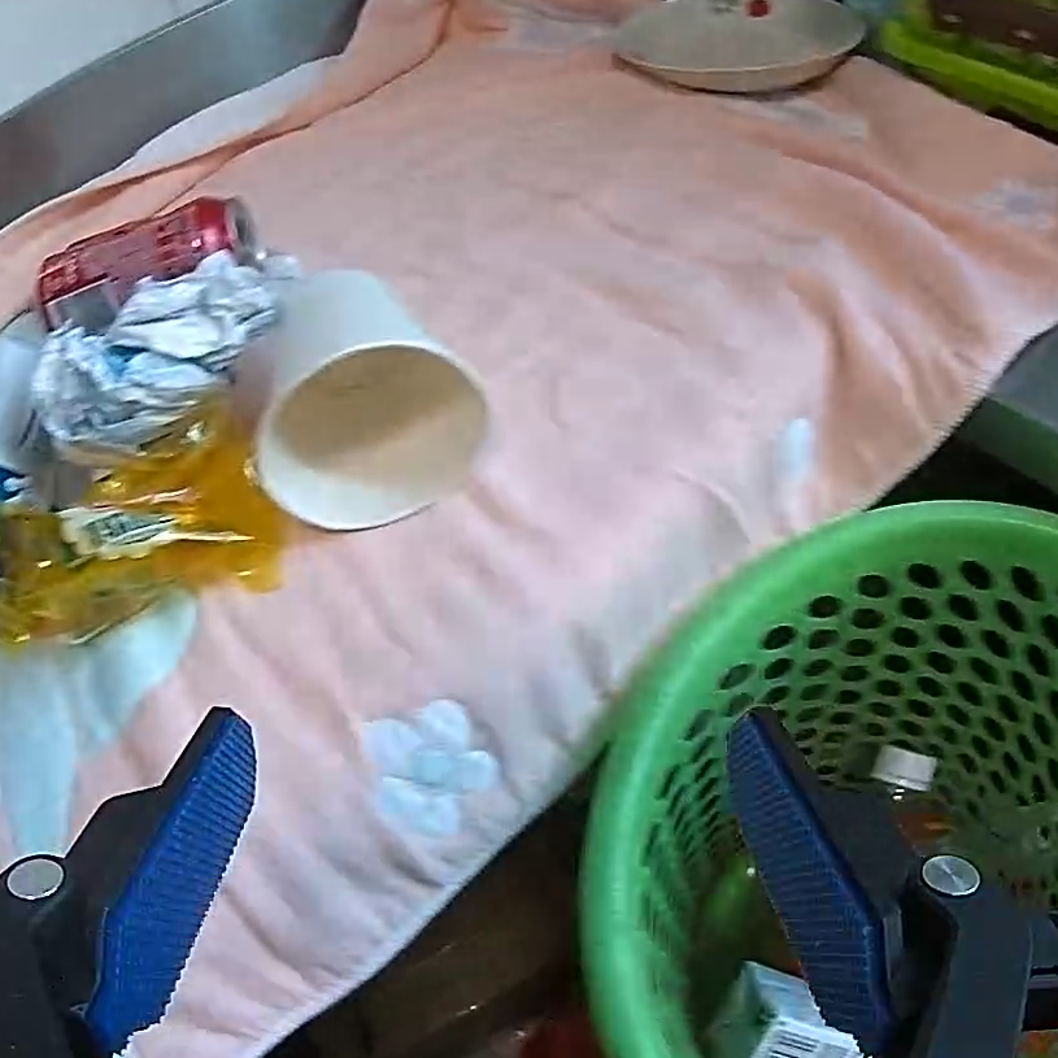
**If we cropped this photo down to only its left half, would the part of the peach towel seen at <721, 318> still be in it?**
no

**If crop_x is updated from the paper cup's center x to the white lid's center x, does the crop move toward the right or left?**
right

**Say someone nudges the peach towel seen at <721, 318> straight away from the middle of the picture. Would it slide left or right?**
right

**Which side edge of the image is the white lid not nearer to than the paper cup, right or left?**
left

